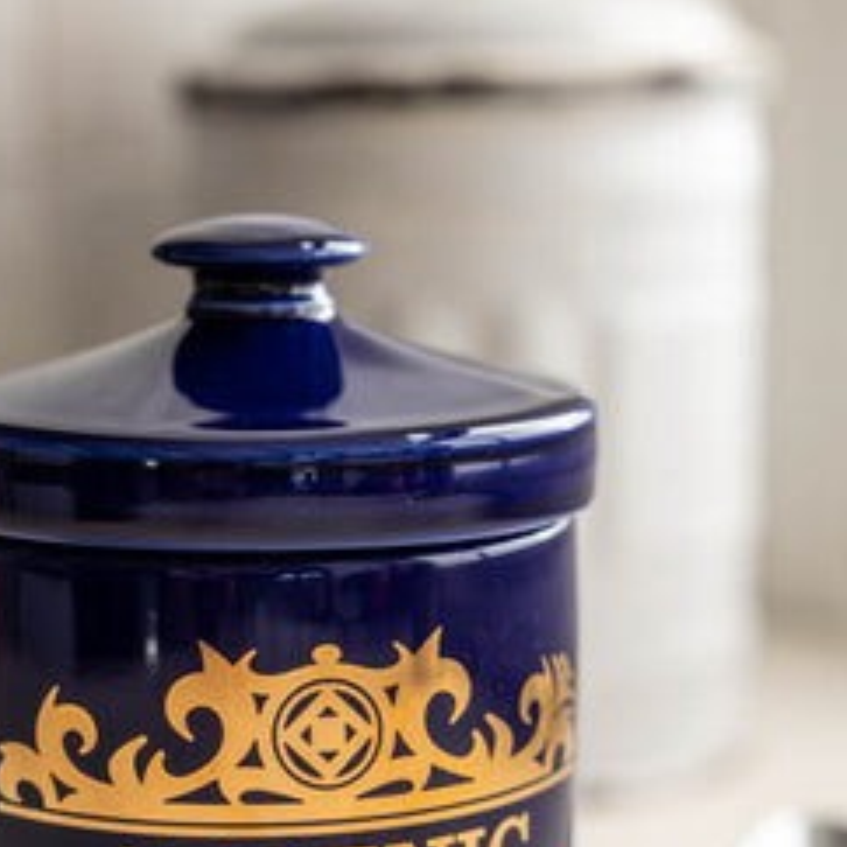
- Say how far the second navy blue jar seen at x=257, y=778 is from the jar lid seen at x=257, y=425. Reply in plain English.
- Just about 0.054 m.
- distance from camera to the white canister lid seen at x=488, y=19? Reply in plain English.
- It's roughly 0.846 m from the lens.
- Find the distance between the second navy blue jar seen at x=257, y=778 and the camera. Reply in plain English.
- Roughly 0.596 m from the viewpoint.
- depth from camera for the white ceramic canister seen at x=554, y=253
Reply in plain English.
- 0.864 m from the camera.
